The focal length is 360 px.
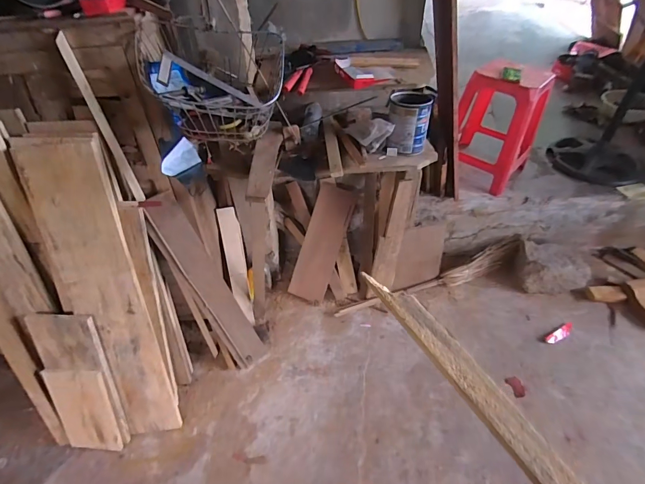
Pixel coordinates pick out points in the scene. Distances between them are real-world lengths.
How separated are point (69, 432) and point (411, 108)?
1580 mm

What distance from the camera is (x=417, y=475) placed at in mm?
1225

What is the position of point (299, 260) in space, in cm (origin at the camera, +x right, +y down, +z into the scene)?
(-10.6, 8.6, 168.8)

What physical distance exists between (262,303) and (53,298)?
0.757 metres

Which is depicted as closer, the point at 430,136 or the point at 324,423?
the point at 324,423

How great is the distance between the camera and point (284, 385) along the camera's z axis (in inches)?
56.50

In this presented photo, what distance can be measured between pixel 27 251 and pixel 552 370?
75.64 inches

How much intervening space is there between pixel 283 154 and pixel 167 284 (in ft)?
2.022

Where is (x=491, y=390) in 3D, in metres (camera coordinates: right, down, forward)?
(0.240, 0.211, 0.518)

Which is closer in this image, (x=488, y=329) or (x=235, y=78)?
(x=235, y=78)

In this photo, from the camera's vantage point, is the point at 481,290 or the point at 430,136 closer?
the point at 430,136

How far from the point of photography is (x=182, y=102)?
85.3 centimetres

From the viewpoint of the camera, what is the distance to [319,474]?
47.48 inches

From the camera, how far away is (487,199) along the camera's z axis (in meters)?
1.713

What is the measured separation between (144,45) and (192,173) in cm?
32.4

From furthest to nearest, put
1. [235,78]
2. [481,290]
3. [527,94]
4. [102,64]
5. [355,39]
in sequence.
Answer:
[481,290] → [527,94] → [355,39] → [235,78] → [102,64]

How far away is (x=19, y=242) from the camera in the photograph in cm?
102.5

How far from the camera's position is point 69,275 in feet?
3.452

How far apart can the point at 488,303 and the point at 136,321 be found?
1.515m

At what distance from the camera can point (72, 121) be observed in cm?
96.2

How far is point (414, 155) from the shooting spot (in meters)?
1.177

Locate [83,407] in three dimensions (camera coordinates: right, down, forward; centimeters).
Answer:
(-79.1, 54.8, 120.4)

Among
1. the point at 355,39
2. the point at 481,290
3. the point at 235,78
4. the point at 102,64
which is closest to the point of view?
the point at 102,64
